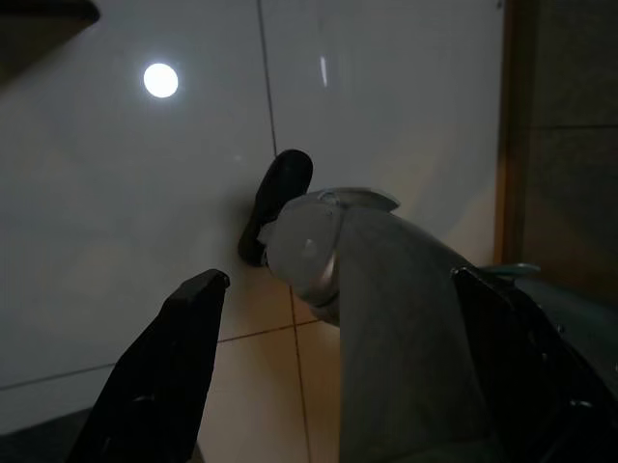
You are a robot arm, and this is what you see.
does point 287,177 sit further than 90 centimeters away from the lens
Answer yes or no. No
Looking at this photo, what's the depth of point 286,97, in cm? Roughly 59.3 centimeters
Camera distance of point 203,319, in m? Roughly 0.091 meters
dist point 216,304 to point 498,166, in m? Roughly 0.749 meters
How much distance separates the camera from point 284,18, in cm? Roughly 56.4 centimeters
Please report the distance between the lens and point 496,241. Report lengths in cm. Roughly 76.7 centimeters
